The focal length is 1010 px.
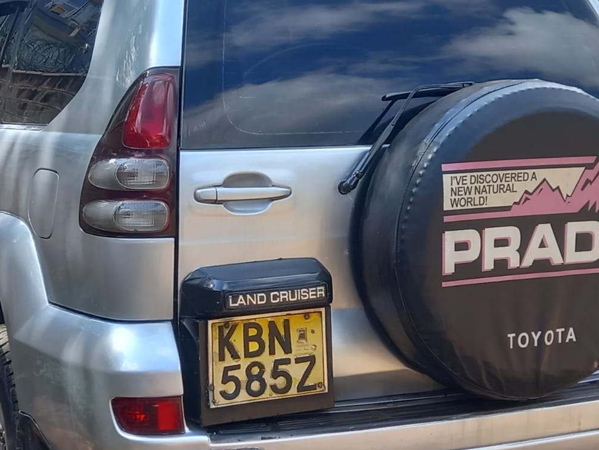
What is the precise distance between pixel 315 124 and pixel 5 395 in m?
1.15

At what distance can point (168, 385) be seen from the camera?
2407mm

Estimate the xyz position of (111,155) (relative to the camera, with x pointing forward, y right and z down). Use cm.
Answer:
(252, -47, -17)

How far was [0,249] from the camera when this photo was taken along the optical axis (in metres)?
2.90

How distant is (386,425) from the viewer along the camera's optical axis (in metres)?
2.56

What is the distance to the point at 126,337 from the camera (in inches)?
96.0

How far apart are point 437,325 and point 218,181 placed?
2.12ft

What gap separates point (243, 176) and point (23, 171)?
0.75 metres

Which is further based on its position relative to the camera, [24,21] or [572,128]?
[24,21]

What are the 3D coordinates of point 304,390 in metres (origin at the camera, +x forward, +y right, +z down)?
(2.53, 0.01, 0.41)

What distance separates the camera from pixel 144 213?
2.47 metres

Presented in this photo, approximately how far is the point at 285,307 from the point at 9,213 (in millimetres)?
965

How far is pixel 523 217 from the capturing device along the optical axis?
2.59 meters

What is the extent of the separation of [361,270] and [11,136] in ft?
3.90

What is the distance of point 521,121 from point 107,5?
115cm

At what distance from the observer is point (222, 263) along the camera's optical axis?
8.28 ft

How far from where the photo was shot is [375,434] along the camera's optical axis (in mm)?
2539

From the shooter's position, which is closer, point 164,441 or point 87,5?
point 164,441

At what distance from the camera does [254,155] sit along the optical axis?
2.56 meters

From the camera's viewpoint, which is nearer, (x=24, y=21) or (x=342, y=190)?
(x=342, y=190)

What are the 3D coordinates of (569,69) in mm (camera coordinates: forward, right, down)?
(3088, 809, -466)
